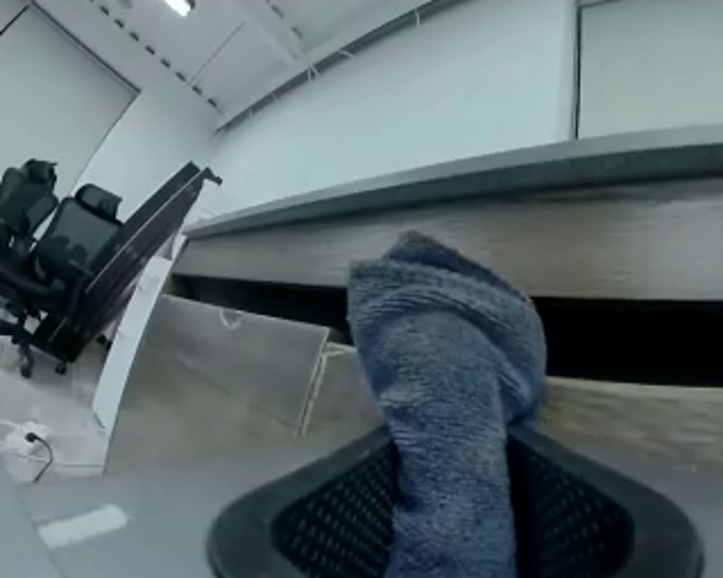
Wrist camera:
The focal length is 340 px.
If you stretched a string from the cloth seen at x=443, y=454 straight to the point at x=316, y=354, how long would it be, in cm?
Roughly 11.8 centimetres.

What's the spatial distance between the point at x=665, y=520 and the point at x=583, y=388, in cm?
About 5.3 centimetres.

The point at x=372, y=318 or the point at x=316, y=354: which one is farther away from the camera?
The point at x=316, y=354 is the more distant one.

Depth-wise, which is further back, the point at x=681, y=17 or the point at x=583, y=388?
The point at x=681, y=17, it's more distant.

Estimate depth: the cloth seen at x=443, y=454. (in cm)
I'd say 8.4 centimetres.

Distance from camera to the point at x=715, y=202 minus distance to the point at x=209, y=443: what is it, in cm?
Roughly -16.6 centimetres.

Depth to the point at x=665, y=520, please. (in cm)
The point at x=665, y=520 sits about 4.2 centimetres away.

